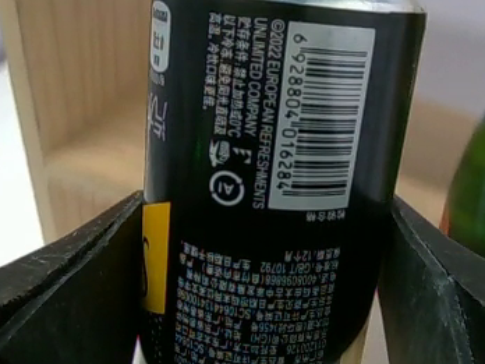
How far off is the surface at [323, 173] from whoever took this picture, in centimetres?
9.6 cm

Guess how far the surface at [1, 338] is from the lens. I need it in centimetres.
7.4 cm

Can you tell how far the can at pixel [285, 167] is from the camera, in centimetres?
9.4 cm

The surface at [161, 260] or the surface at [468, 295], farther from camera?
the surface at [161, 260]

Estimate how far from the lens the surface at [410, 164] is. I need it in centimetres.
36.5 cm

Determine whether the surface at [87, 177] is positioned at a distance of less than 80 cm from the camera. (Y/N)
Y

Would you say the surface at [36, 127] sits under 70 cm away from the camera? (Y/N)
Y

Straight-line distance, the can at pixel [285, 167] to the surface at [410, 164], in centimetres?
29.1 cm

